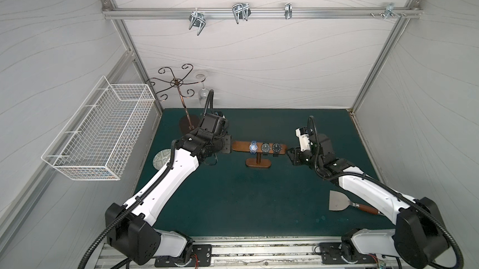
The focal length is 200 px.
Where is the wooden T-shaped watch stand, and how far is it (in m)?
(237, 146), 0.888 m
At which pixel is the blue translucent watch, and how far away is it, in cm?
(253, 147), 87.1 cm
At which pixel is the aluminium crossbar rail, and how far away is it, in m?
(115, 7), 0.811 m
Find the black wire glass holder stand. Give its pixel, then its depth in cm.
(190, 124), 111.3 cm
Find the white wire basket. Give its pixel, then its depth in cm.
(100, 139), 70.2 cm
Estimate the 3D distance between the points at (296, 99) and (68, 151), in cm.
104.0
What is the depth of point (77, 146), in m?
0.628
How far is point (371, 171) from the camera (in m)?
0.996
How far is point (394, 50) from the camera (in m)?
0.940
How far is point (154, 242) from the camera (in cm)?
43.8
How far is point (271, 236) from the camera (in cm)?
82.1
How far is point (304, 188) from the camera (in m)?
0.923
